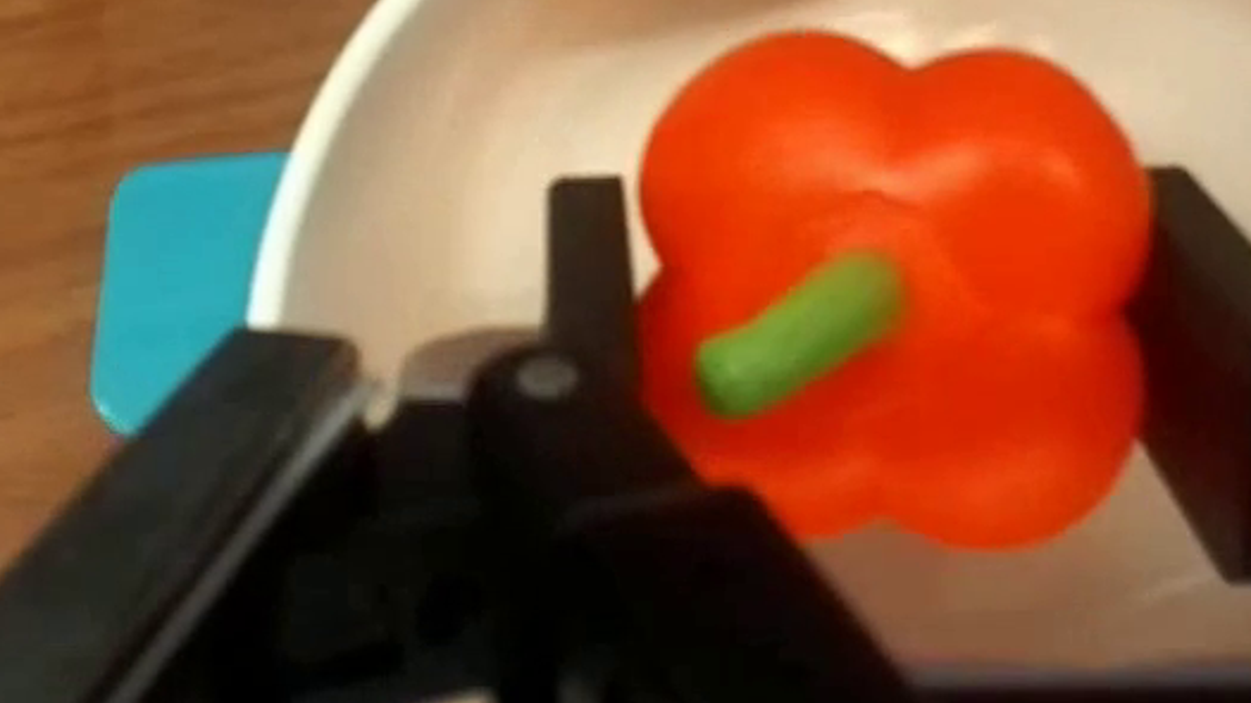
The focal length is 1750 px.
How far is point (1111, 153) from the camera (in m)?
0.15
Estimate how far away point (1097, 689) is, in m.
0.10
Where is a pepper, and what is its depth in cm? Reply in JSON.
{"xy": [932, 308], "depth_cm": 14.9}
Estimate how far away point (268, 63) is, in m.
0.24
